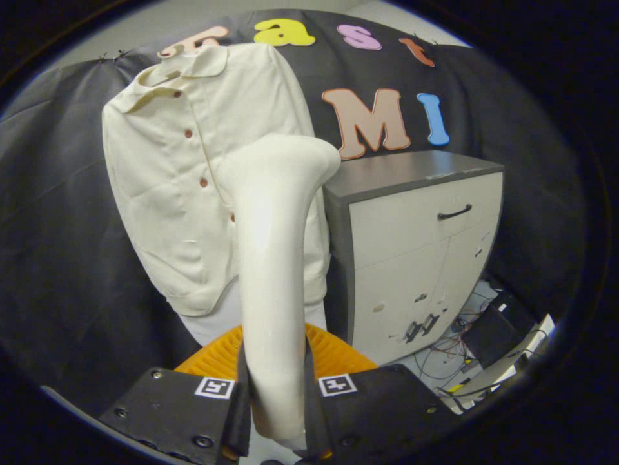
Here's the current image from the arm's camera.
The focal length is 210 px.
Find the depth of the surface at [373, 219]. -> approx. 0.346 m
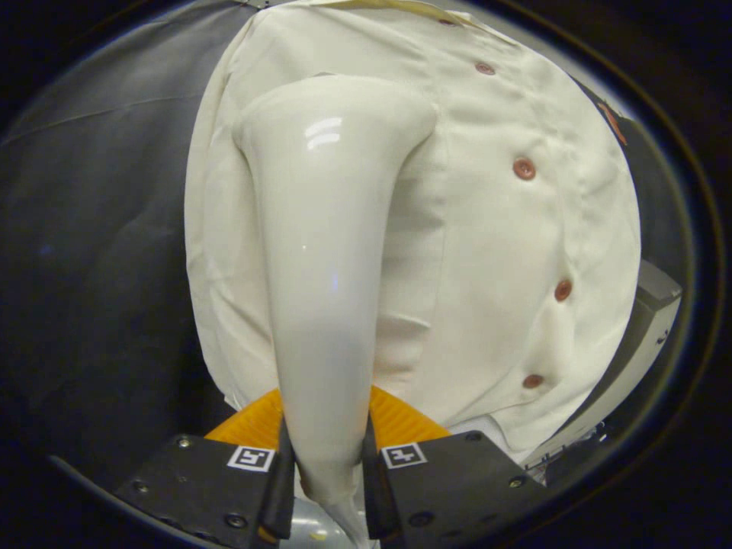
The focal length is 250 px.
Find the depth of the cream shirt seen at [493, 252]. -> approx. 0.133 m
